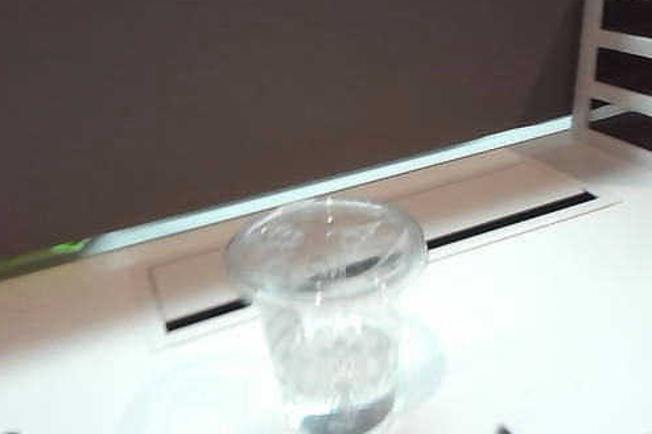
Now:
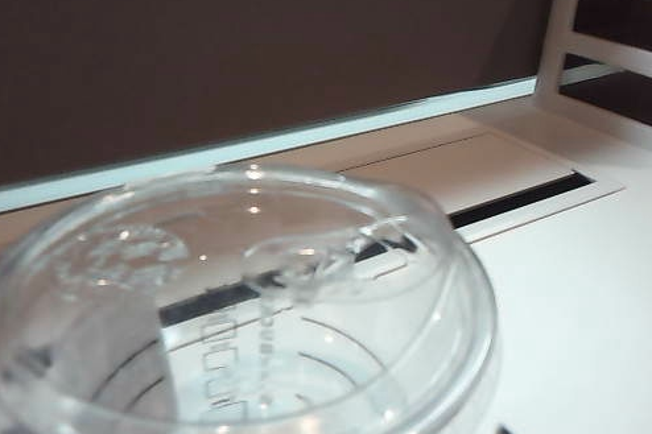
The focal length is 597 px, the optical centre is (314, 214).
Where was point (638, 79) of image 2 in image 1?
[640, 117]
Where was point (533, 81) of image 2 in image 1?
[569, 118]
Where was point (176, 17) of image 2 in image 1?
[294, 102]
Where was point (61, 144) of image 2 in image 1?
[225, 185]
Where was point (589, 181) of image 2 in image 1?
[594, 197]
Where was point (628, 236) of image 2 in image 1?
[611, 237]
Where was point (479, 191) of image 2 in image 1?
[508, 207]
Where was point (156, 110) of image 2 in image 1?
[282, 160]
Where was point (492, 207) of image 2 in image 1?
[515, 219]
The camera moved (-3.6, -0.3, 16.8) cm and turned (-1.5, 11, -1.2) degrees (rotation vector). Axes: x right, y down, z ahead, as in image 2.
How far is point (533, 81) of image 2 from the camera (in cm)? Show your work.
Match in image 1: (569, 118)
Lens distortion: small
With the camera's turn undone = (569, 118) rotated by (1.5, -11, 1.2) degrees = (445, 112)
Parallax in x = 445 − 533 = -88 px
Pixels from centre = 445 − 314 = 131 px
Depth = (focal length × move right − pixels from centre × move ahead) ÷ parallax = (597 × (-3.6) − 131 × 16.8) ÷ (-88) = (-2149.2 − 2200.8) ÷ (-88) = -4350 ÷ (-88) = 49.4 cm
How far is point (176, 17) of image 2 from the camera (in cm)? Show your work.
Match in image 1: (294, 102)
Lens distortion: small
With the camera's turn undone = (294, 102) rotated by (1.5, -11, 1.2) degrees = (179, 81)
Parallax in y = 81 − 17 = 64 px
Pixels from centre = 81 − 214 = -133 px
Depth = (focal length × move down − pixels from centre × move ahead) ÷ parallax = (597 × (-0.3) − (-133) × 16.8) ÷ 64 = (-179.1 − (-2234.4)) ÷ 64 = 2055.3 ÷ 64 = 32.1 cm
